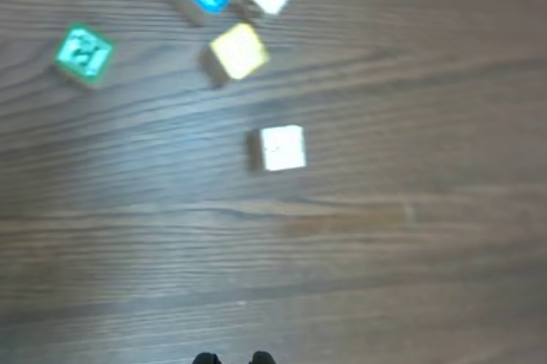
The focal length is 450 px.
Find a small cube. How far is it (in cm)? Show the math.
Pixel: (283, 152)
Edges: (280, 128), (286, 169)
Size in pixels = sqrt((286 - 280)**2 + (169 - 128)**2) = 41 px
Physical size ~ 3.0 cm
Depth = focal length * physical size / size in pixels = 450 * 3.0 / 41 = 32.9 cm
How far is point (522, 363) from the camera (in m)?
0.452
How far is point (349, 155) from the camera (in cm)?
37.8
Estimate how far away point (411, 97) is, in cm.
38.6
